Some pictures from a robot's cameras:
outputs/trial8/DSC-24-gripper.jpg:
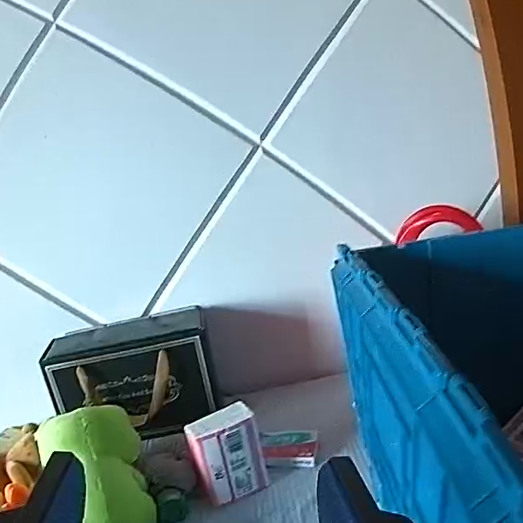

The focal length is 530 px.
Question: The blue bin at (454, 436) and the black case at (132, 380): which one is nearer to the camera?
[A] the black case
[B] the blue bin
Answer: [B]

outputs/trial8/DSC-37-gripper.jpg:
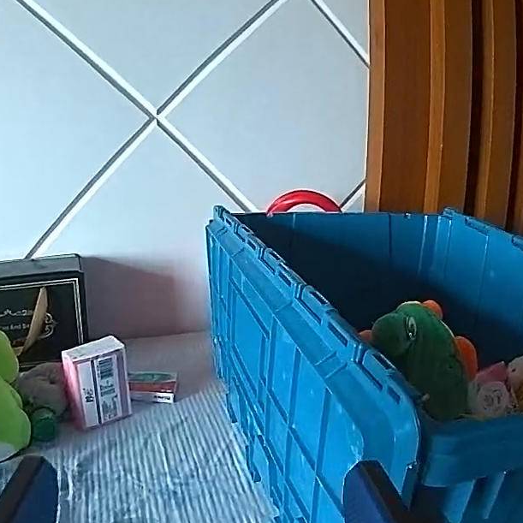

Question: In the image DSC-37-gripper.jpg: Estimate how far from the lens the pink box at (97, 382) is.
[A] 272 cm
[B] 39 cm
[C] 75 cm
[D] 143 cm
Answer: [C]

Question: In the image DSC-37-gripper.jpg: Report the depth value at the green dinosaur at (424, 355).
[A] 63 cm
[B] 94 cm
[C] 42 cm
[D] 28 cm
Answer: [C]

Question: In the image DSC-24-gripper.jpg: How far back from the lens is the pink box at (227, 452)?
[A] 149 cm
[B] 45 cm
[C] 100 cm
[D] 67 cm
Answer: [D]

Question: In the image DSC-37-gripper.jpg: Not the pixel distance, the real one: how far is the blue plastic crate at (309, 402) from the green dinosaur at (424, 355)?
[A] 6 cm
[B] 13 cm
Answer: [B]

